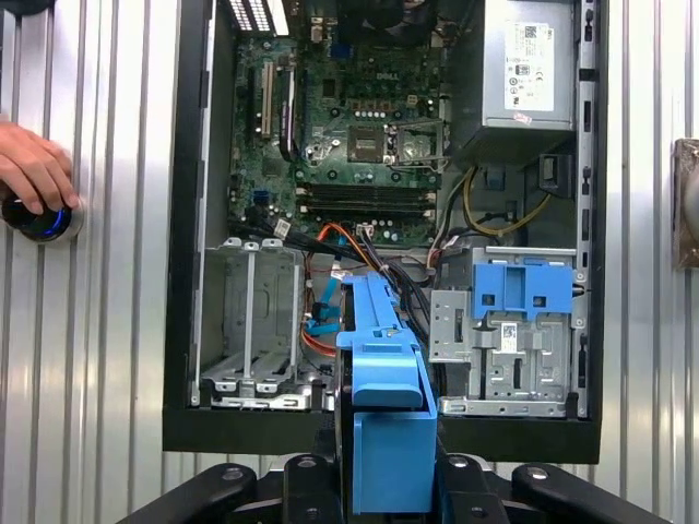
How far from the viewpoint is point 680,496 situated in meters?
0.524

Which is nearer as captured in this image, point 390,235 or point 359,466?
point 359,466

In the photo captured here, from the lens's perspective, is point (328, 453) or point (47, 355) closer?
point (328, 453)

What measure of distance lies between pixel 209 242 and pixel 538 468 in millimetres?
321

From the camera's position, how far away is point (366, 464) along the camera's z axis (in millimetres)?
107

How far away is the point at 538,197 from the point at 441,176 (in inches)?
4.40

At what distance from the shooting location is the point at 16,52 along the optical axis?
0.534 m

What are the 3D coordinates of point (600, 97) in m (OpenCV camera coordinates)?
(0.211, -0.141, 0.357)

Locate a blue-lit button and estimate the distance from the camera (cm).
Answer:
(44,222), 48.7 cm

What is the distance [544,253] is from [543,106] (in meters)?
0.128

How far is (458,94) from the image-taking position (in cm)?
46.6

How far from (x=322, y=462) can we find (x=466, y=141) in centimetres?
37.2

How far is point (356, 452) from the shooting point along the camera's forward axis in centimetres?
10.6

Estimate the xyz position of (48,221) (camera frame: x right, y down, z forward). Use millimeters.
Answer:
(-341, -52, 489)

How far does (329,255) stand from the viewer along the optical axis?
470 mm

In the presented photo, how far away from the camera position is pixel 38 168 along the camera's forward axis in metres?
0.476

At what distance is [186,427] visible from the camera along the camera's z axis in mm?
348

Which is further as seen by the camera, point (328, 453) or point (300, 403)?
point (300, 403)
